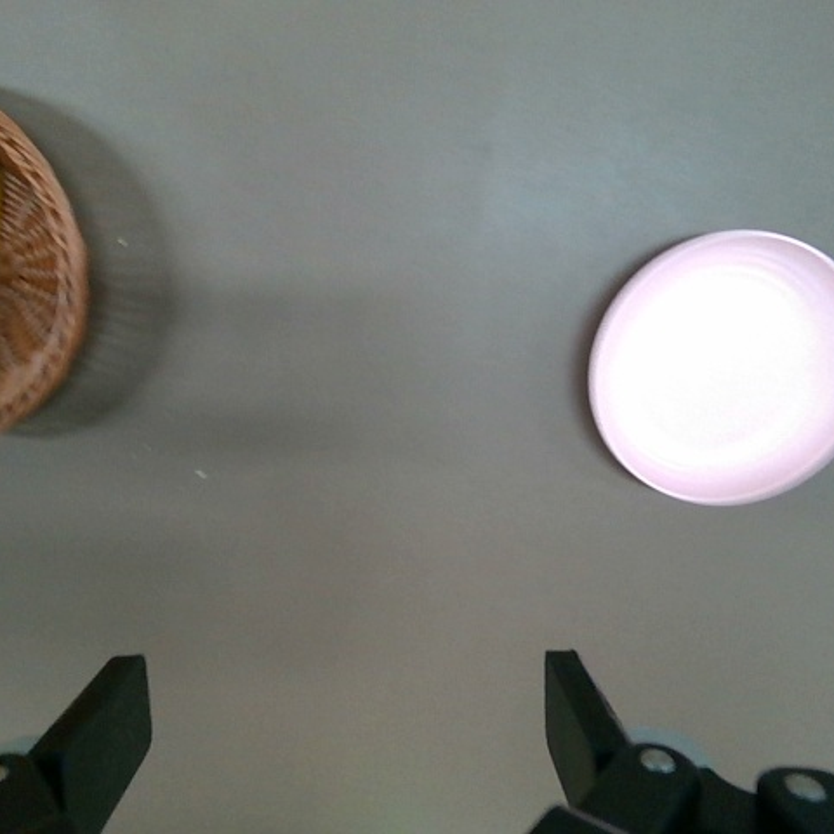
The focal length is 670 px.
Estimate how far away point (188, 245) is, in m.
0.489
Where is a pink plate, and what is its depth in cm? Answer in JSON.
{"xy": [732, 372], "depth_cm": 49.3}
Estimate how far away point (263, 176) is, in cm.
47.5
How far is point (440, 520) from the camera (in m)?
0.537
